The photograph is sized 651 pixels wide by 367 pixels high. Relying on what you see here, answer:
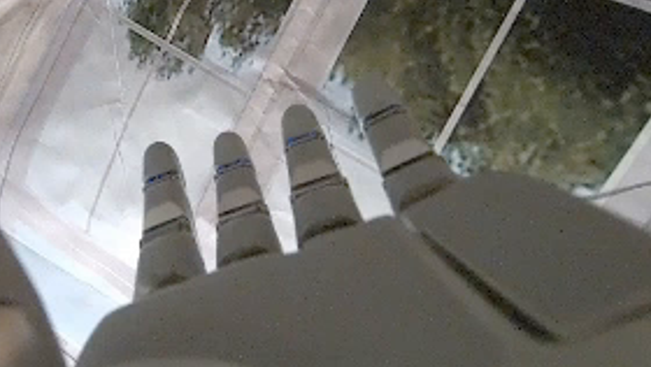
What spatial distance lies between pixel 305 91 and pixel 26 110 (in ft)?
0.83

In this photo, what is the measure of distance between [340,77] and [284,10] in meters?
0.06

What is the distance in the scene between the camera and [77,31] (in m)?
0.39

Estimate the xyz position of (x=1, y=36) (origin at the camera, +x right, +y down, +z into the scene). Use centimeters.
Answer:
(-30.1, -12.7, 41.9)

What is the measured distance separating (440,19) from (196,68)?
0.16m

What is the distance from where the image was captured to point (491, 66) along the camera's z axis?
1.050 feet

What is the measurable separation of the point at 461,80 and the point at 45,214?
13.07 inches

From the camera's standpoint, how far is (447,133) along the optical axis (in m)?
0.33

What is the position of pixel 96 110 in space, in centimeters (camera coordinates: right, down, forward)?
(-18.0, -5.2, 37.9)

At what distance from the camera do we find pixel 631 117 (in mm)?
310

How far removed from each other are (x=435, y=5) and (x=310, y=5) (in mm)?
73

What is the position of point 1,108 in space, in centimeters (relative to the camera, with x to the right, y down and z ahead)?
(-29.2, -6.1, 41.0)

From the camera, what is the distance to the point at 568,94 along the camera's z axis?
314 millimetres

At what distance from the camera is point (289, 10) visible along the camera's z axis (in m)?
0.34

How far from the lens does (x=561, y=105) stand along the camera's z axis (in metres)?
0.32

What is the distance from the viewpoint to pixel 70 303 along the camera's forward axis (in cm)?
43.8

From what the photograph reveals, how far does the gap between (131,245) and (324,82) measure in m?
0.19

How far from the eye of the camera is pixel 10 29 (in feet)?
1.37
